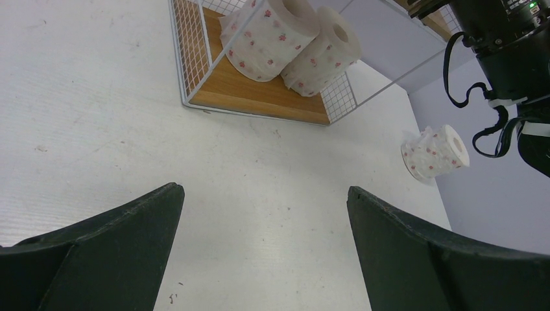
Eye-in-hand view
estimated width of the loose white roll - 14.8 centimeters
